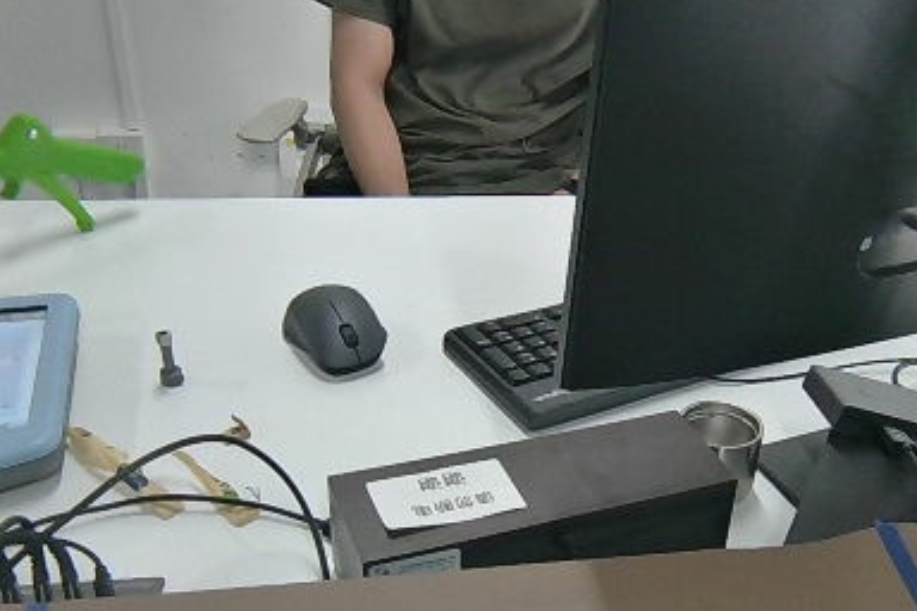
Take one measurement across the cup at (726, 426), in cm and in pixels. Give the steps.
Real size ≈ 5.8 cm
Edges: (709, 401), (755, 470)
Size in the image = √((755 − 709)² + (470 − 401)²) = 83 px
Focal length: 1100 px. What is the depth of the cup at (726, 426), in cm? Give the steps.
Distance from the camera = focal length × real size ÷ size in the image = 1100 × 5.8 ÷ 83 = 76.9 cm
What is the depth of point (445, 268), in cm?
99.8
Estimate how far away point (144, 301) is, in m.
0.909
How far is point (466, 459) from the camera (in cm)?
65.3
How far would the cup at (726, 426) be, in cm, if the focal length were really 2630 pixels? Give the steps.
Distance from the camera = focal length × real size ÷ size in the image = 2630 × 5.8 ÷ 83 = 183.8 cm
